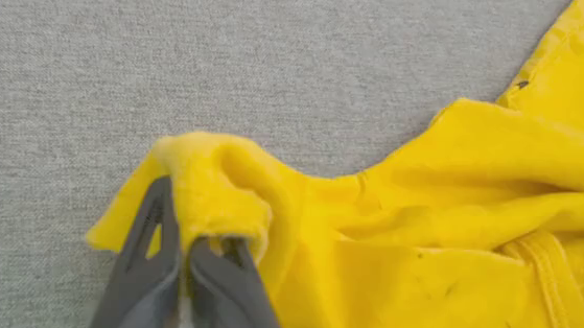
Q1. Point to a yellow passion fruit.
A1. I can't spot any yellow passion fruit.

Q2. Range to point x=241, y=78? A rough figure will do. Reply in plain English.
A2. Depth: 0.19 metres.

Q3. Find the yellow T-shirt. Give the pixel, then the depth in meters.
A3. x=493, y=280, 0.17 metres

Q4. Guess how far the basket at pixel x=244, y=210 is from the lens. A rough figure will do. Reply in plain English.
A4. I'd need a view that shows the basket, and this one doesn't.

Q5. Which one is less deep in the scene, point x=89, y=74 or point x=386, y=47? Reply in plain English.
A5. Point x=89, y=74 is closer.

